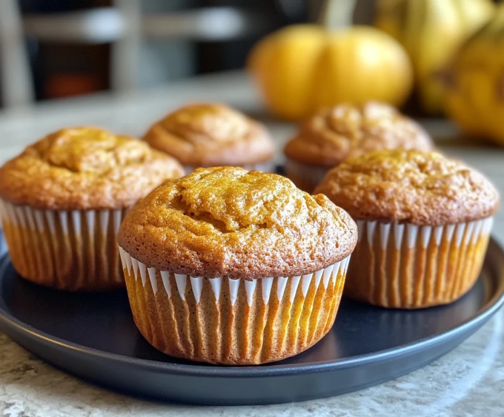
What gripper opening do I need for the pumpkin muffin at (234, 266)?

7.2 cm

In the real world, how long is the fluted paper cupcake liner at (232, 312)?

6.5 cm

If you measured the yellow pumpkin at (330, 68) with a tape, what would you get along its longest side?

11.5 cm

